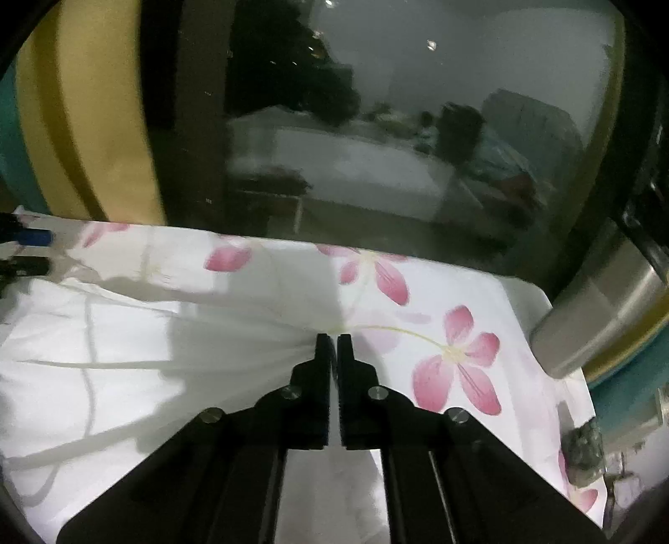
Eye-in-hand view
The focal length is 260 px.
Query: Depth order question: does pixel <488, 332> come after pixel <506, 378> going away from the camera?
Result: yes
Query: Depth order question: does pixel <310, 477> come after pixel <203, 83> going away from the camera?
Result: no
Query: Let me know the depth of pixel <239, 67>.
Result: approximately 19.3 centimeters
Query: At what distance from the camera does pixel <126, 284> appear?
Result: approximately 17.6 centimeters
